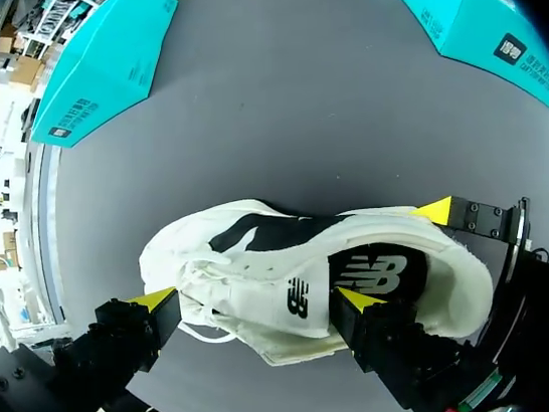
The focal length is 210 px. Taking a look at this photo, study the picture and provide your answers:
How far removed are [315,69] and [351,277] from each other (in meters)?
0.21

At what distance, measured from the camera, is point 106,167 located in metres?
0.29

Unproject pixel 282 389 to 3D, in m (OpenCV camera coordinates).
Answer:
(0.016, 0.229, 0.192)

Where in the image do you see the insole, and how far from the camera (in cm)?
(378,271), 13.9 cm

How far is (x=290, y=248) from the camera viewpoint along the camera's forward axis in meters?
0.11

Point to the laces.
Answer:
(202,275)

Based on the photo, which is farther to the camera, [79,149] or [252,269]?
[79,149]

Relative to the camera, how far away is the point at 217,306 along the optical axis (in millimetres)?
121

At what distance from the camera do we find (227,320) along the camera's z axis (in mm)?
117

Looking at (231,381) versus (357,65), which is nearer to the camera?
(357,65)

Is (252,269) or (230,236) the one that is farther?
(230,236)

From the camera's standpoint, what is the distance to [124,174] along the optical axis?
26.8 centimetres

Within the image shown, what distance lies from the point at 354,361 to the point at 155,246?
0.24m

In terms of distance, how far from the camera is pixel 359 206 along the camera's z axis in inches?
7.19

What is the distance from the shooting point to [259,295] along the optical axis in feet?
0.37

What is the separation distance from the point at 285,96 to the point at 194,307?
0.21 metres

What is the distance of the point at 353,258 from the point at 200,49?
329mm

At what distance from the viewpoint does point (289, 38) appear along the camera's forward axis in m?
0.20

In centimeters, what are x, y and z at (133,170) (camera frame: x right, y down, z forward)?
(-20.7, -5.5, 26.1)
